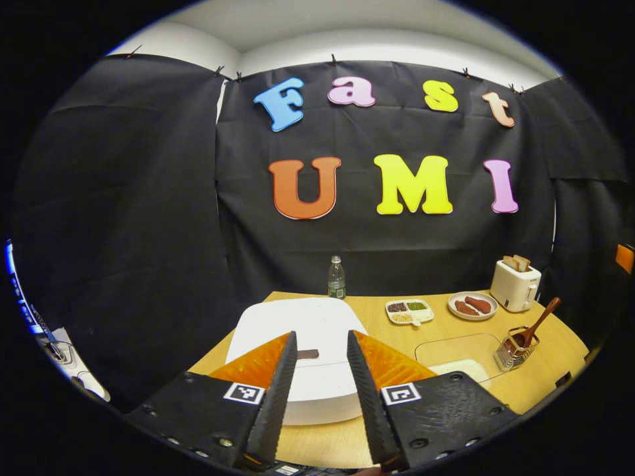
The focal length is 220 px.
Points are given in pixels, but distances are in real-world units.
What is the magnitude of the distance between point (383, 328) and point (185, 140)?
45.58 inches

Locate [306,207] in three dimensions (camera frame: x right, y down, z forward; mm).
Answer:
(-50, -157, 941)

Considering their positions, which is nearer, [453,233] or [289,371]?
[289,371]

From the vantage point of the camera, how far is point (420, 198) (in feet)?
2.761

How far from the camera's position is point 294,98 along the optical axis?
33.41 inches

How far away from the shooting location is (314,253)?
0.959 m

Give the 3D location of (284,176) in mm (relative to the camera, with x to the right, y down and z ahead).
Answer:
(-157, -325, 932)

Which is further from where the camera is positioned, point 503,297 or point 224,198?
point 224,198

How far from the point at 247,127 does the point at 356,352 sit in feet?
3.724

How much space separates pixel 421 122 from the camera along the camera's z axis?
78.2 centimetres

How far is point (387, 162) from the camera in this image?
85.8 centimetres

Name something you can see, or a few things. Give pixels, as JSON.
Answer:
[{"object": "rice cooker", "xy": [311, 344]}, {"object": "tabletop", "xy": [493, 387]}]

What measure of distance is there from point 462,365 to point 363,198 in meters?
0.807

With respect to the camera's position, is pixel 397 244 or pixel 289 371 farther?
pixel 397 244

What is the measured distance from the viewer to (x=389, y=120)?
81.6cm

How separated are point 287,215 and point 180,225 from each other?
0.490 meters

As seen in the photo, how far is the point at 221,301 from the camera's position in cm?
93.8

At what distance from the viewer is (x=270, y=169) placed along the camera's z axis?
3.048ft
